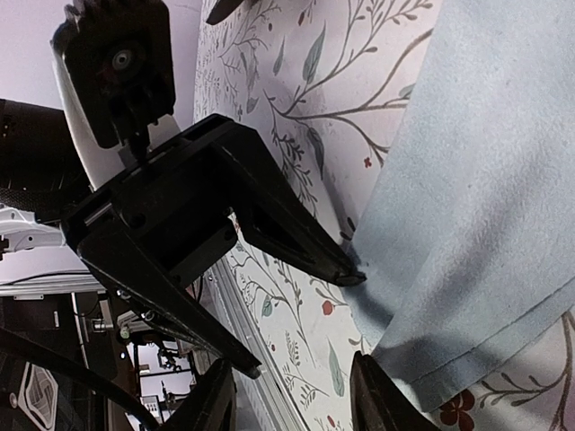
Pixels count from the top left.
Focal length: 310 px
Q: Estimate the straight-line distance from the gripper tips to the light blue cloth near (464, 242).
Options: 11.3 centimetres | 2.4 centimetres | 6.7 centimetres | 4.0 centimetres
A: 6.7 centimetres
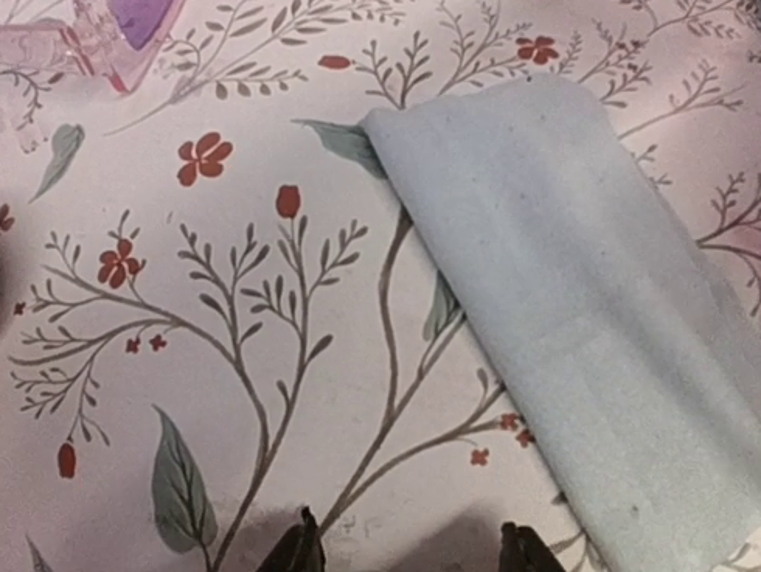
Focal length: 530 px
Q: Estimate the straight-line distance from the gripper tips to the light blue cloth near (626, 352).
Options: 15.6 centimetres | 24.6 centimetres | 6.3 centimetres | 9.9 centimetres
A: 6.3 centimetres
